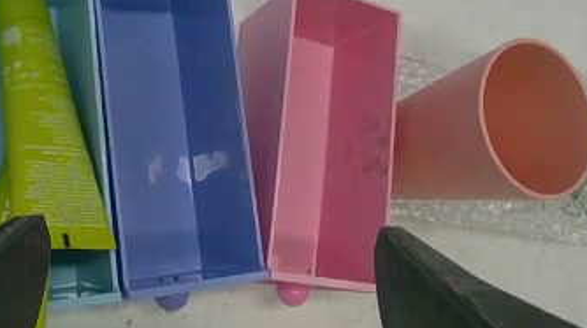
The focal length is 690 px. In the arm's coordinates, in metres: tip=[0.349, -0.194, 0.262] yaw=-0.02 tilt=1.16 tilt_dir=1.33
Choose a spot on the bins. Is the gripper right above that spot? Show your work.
Bins: pixel (167, 134)
Going straight down, the gripper lands at: (18, 280)
Offset right in the image ≈ 0.078 m
Offset up in the image ≈ 0.088 m
Image right, in the arm's axes = (cos(yaw), sin(yaw)) = (cos(-0.02), sin(-0.02)) = (1.000, -0.020)
Image up, in the arm's axes = (-sin(yaw), cos(yaw)) = (0.020, 1.000)
Move = offset right * image right + offset up * image up = 0.078 * (1.000, -0.020) + 0.088 * (0.020, 1.000) = (0.080, 0.086) m
New position = tip + move = (0.349, -0.194) + (0.080, 0.086) = (0.429, -0.108) m
Distance to move = sqrt(0.080^2 + 0.086^2) = 0.117 m
Lined up (within 0.02 m)? 0.117 >= 0.02, so no
